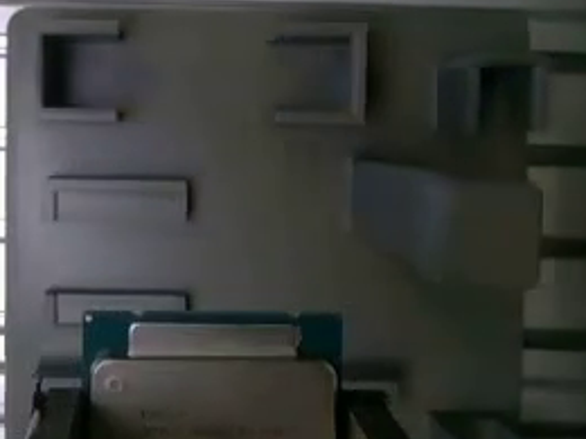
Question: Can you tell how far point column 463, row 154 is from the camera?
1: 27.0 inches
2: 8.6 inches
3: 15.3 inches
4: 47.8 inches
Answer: 3

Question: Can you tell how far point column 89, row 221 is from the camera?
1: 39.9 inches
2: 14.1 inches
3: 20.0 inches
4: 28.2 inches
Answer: 2

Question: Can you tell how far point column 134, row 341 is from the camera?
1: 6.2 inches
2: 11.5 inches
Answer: 1

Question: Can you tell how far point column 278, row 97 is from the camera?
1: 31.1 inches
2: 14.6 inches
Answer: 2

